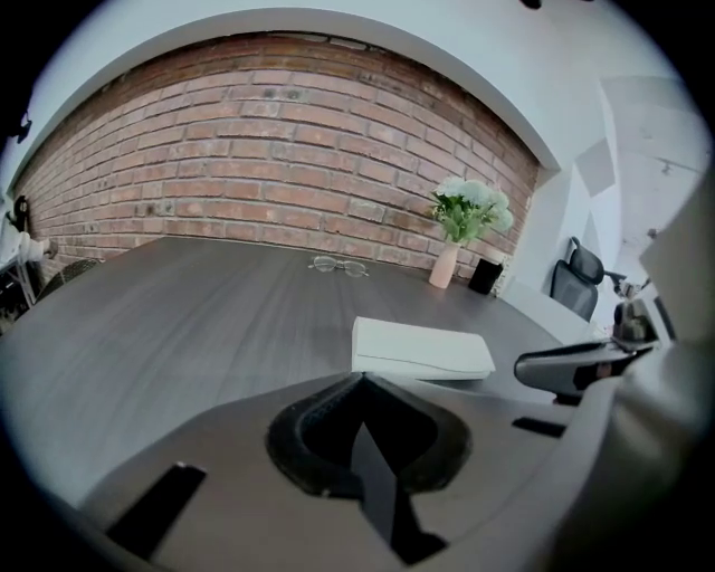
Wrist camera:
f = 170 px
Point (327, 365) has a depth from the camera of 0.149 metres.
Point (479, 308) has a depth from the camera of 0.376 metres.
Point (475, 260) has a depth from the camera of 0.627 metres.
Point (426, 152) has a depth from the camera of 0.420 metres.
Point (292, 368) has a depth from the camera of 0.136 metres.
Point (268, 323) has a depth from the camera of 0.179 metres.
